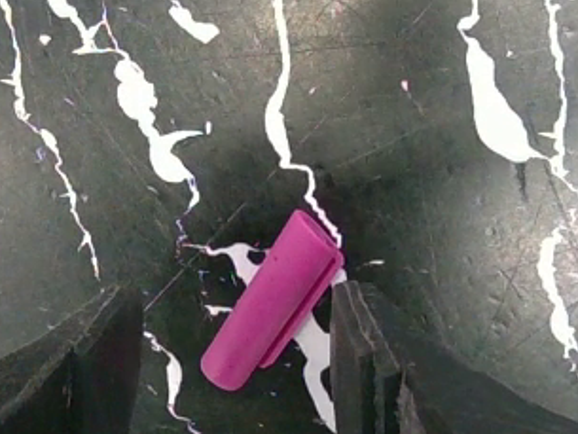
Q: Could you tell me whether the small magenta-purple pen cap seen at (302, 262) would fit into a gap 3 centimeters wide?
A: Yes
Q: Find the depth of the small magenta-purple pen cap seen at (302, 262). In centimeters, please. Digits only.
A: 15.3
